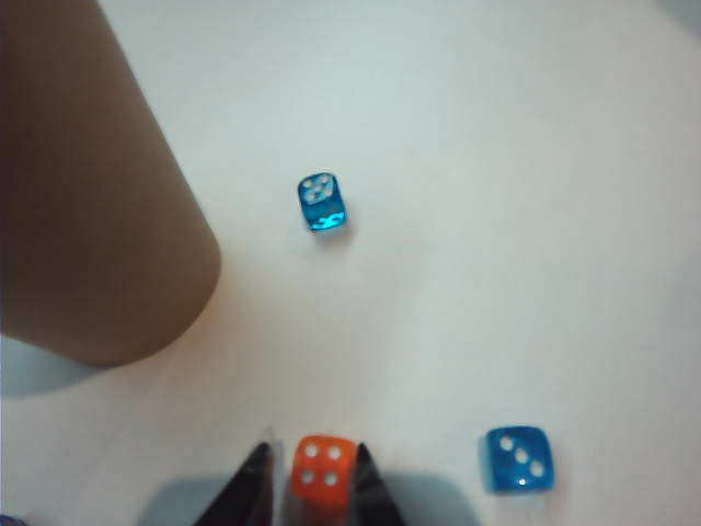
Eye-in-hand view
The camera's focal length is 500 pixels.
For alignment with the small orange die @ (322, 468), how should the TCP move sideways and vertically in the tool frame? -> right 0.1 in, then down 0.2 in
